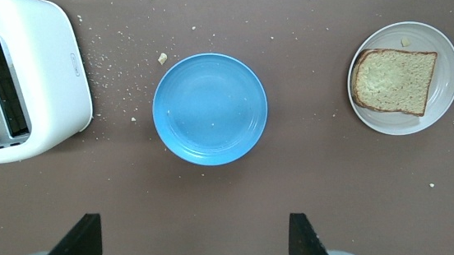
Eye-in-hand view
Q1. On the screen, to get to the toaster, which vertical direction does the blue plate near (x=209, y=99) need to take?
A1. Up.

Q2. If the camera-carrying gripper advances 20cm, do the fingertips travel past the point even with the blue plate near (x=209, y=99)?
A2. No.

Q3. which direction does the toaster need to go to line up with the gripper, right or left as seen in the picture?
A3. Right.

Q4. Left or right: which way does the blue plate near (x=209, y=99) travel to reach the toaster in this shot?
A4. Left.

